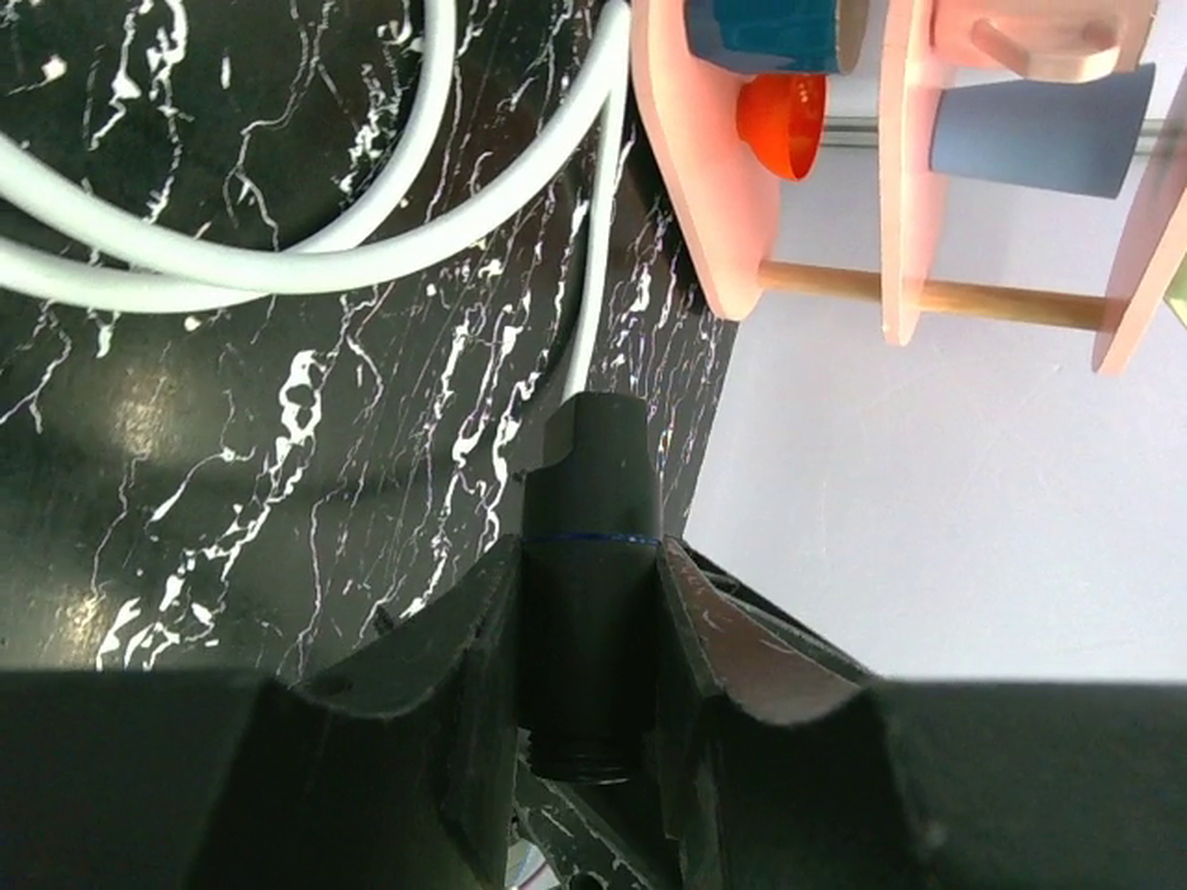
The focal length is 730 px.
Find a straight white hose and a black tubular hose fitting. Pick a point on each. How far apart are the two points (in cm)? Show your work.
Straight white hose: at (47, 195), depth: about 20.6 cm
Black tubular hose fitting: at (590, 501), depth: about 12.1 cm
Difference in the image plane: about 17.8 cm
Depth difference = 20.6 - 12.1 = 8.5 cm
Straight-line distance = sqrt(difference in the image plane^2 + depth difference^2) = sqrt(17.8^2 + 8.5^2) = 19.7 cm
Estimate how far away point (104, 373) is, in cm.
25.7
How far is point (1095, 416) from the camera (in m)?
0.73
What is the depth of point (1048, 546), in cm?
73.2
